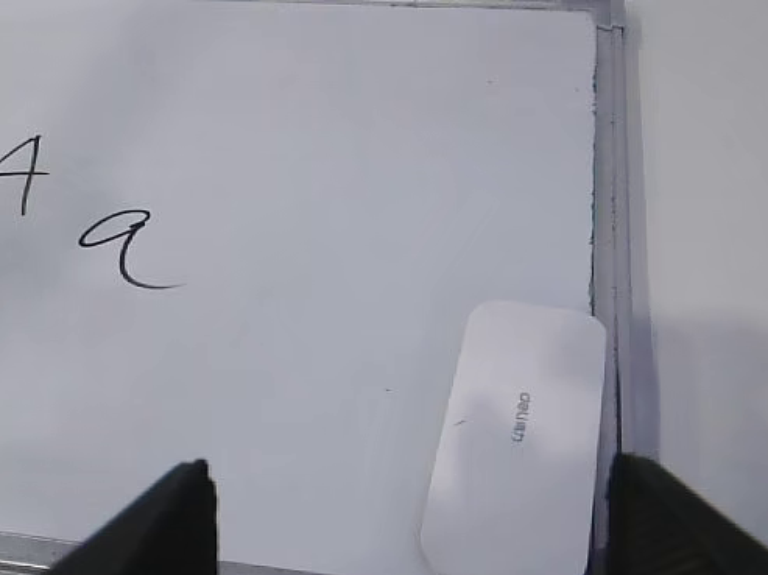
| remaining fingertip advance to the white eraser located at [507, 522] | 0.135 m |
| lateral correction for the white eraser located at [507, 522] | Right |
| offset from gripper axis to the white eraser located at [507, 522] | Right: 0.040 m, then down: 0.107 m |
